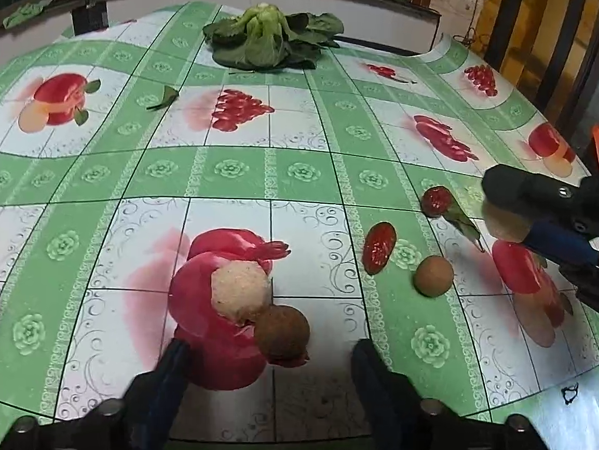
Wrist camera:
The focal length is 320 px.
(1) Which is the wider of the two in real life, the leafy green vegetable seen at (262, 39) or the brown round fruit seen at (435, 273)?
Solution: The leafy green vegetable.
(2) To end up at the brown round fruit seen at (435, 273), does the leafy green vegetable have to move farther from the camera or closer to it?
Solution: Closer.
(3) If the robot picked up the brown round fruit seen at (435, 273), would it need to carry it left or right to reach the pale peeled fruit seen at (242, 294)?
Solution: Left.
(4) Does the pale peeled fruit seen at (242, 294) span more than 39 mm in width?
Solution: No.
